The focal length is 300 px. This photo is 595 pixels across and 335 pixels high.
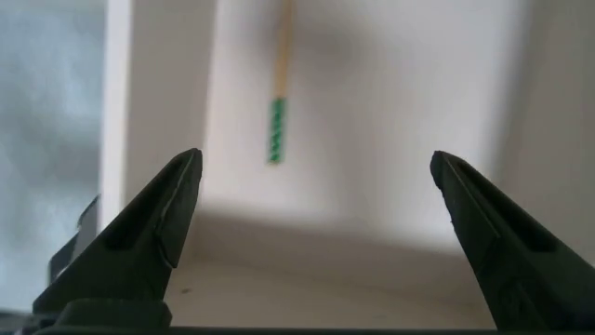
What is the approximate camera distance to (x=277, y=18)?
1.159 feet

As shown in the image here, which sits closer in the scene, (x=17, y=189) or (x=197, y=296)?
(x=197, y=296)

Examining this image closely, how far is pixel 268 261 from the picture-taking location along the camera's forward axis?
379 mm

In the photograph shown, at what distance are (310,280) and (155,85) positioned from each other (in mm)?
266

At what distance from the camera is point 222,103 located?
368 mm

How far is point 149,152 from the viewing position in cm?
27.5

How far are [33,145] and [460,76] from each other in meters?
0.994

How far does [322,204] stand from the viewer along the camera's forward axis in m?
0.369

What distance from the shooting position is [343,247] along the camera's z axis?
371mm

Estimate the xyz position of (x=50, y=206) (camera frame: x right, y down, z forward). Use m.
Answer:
(-0.672, 0.111, 0.823)

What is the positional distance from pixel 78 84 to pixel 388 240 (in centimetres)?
81.5

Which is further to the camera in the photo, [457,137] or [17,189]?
[17,189]

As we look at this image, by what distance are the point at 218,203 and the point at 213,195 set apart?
0.012 meters

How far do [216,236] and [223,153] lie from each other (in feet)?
0.345

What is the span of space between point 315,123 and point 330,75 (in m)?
0.057

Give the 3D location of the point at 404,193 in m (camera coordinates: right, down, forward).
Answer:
(0.125, 0.032, 0.353)

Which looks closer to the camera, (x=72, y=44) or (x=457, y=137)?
(x=457, y=137)

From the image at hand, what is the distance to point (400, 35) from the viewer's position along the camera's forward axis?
339 mm

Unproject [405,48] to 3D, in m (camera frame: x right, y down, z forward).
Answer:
(0.122, -0.130, 0.339)

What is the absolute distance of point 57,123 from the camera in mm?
779

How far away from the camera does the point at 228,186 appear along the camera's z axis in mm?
377
